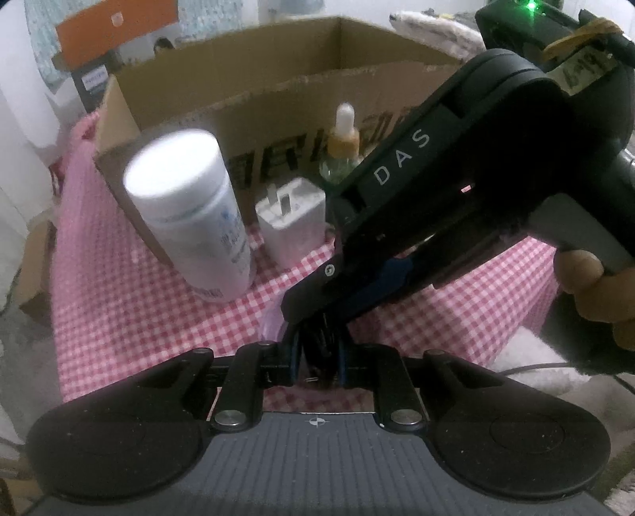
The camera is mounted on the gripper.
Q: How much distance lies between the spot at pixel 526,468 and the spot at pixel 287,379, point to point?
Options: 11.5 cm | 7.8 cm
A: 7.8 cm
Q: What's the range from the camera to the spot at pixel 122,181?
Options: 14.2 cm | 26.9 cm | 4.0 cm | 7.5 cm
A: 14.2 cm
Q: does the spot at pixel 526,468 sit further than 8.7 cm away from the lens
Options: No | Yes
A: No
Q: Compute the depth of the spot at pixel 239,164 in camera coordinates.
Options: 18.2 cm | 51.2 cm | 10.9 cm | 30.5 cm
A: 18.2 cm
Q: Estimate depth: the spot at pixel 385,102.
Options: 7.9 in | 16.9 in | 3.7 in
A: 7.9 in
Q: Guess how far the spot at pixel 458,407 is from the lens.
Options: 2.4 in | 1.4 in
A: 2.4 in
